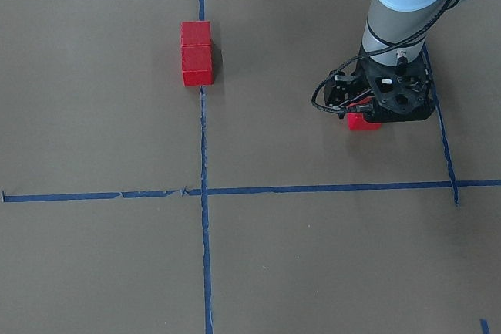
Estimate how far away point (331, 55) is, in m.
0.949
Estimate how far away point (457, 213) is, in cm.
84.3
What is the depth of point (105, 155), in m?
0.852
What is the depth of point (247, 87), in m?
0.914
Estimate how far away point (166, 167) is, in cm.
84.9
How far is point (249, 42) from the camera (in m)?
0.952
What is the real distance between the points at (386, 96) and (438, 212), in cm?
28.1
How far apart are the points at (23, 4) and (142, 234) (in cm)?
48.3
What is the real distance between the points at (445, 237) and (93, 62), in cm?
64.4
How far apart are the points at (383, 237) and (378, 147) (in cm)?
15.1
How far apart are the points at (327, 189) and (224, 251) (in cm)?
19.0
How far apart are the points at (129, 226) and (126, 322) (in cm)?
13.8
